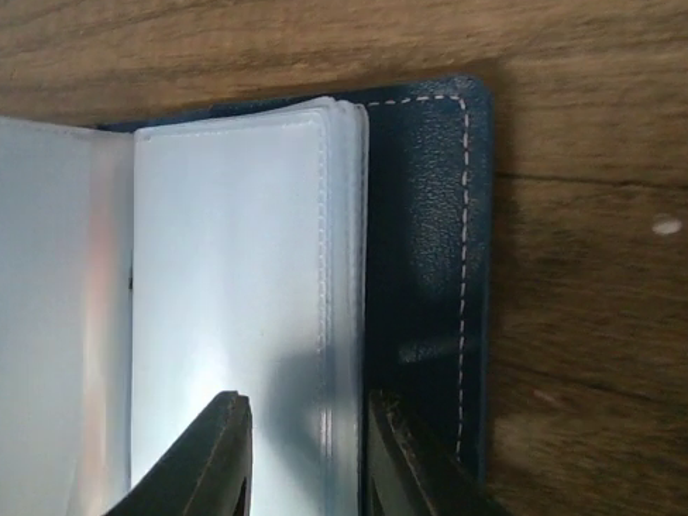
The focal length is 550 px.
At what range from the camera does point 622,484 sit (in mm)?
85

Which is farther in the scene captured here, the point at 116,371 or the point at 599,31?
the point at 116,371

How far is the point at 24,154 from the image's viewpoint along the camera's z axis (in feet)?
0.34

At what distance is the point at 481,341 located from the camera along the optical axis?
0.09 metres

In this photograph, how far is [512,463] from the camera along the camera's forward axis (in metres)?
0.09

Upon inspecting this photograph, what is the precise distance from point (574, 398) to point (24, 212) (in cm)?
10.4

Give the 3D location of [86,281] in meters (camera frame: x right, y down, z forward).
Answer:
(-0.056, 0.005, 0.116)

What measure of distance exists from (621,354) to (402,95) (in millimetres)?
53

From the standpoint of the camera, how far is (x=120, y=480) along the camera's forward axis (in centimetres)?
12.5

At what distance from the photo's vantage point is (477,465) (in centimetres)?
9.1

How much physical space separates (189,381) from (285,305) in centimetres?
3.2

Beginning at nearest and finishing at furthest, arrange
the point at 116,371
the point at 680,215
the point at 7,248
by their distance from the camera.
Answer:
the point at 680,215
the point at 7,248
the point at 116,371

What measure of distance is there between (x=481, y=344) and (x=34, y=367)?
0.09 meters

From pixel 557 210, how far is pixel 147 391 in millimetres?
93

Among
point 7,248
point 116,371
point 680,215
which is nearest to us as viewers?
point 680,215

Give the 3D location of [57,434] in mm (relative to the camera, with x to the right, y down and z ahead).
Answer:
(-61, 38, 114)

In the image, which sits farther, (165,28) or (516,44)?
(165,28)

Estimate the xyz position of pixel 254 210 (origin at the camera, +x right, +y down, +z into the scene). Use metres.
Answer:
(-0.017, -0.009, 0.103)

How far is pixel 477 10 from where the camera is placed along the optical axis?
0.09 m

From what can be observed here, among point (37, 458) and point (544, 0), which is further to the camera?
point (37, 458)

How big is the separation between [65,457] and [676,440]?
4.47 inches

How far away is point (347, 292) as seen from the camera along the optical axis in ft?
0.31

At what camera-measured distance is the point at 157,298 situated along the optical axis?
11.9 cm
